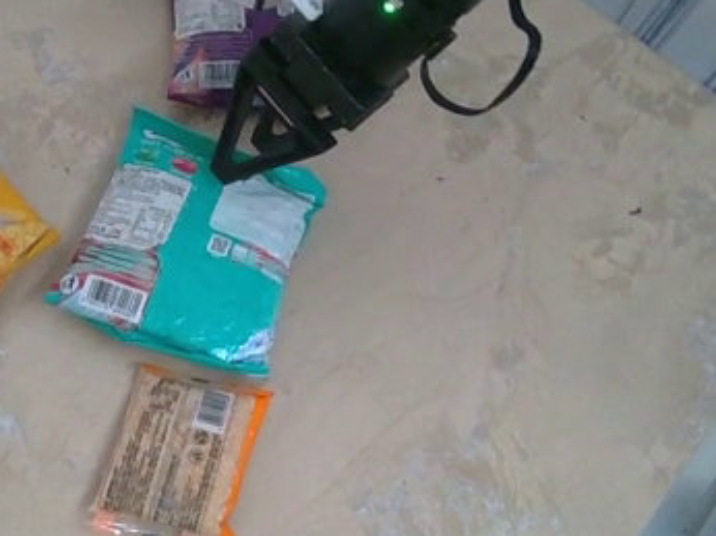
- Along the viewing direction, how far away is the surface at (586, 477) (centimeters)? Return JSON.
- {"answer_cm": 50.0}
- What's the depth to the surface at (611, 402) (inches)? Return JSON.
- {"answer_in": 20.9}
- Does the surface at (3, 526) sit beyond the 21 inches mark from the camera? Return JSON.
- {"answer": false}
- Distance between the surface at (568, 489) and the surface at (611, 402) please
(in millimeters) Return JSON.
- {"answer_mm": 69}
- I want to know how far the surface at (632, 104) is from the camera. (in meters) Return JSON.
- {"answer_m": 0.668}
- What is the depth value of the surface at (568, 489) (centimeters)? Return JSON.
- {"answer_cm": 49.2}
